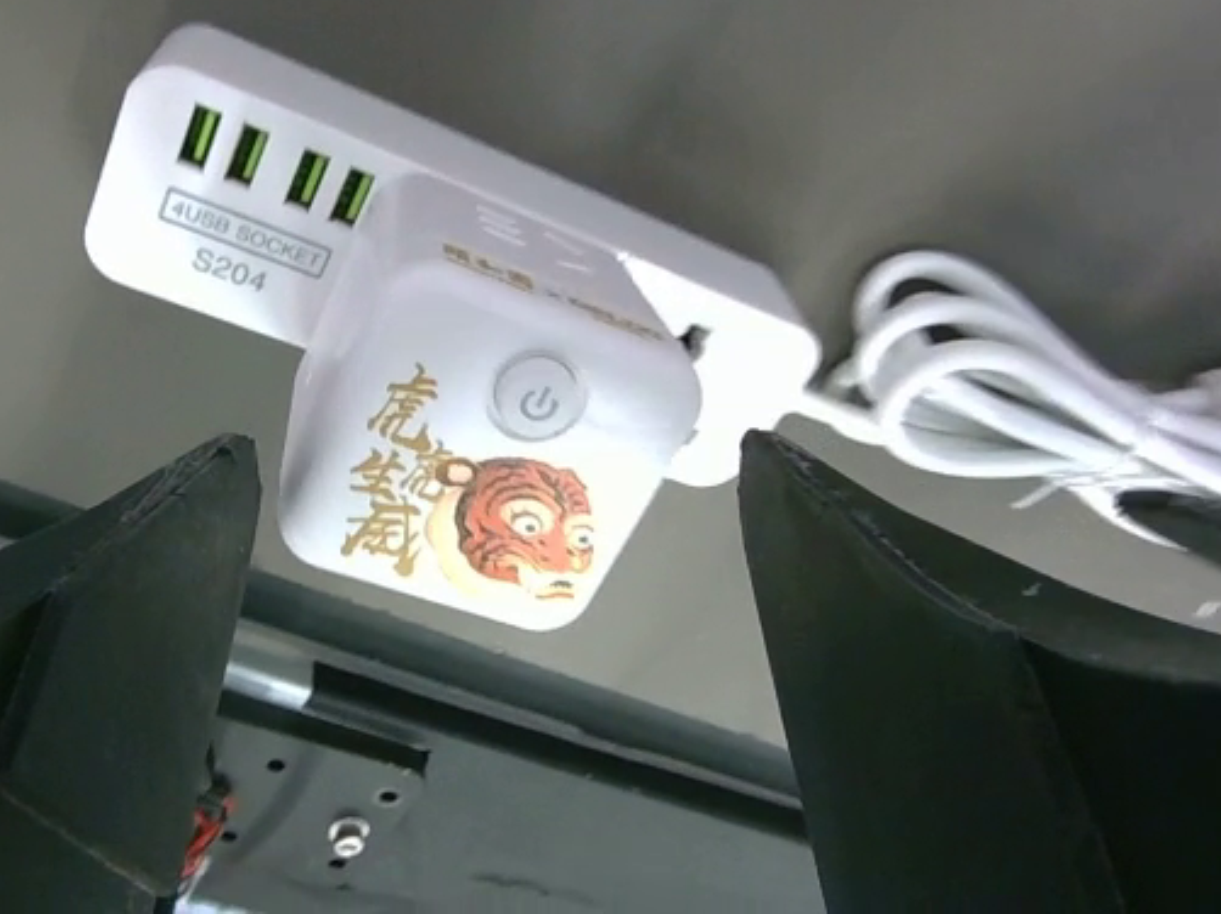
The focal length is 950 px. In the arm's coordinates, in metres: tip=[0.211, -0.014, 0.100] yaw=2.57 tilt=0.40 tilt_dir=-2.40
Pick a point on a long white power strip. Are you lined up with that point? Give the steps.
Long white power strip: at (246, 166)
Spot straight below the gripper: (494, 451)
Error right in the image ≈ -0.043 m
Error up in the image ≈ 0.028 m
Image right, in the arm's axes = (cos(yaw), sin(yaw)) = (cos(2.57), sin(2.57)) = (-0.841, 0.541)
Image up, in the arm's axes = (-sin(yaw), cos(yaw)) = (-0.541, -0.841)
Move = error right × image right + error up × image up = -0.043 × (-0.841, 0.541) + 0.028 × (-0.541, -0.841) = (0.021, -0.047) m
Goal = tip + move = (0.211, -0.014) + (0.021, -0.047) = (0.232, -0.061) m
Distance to move = √(0.021² + (-0.047)²) = 0.051 m
Lined up (within 0.02 m)? 0.051 ≥ 0.02, so no
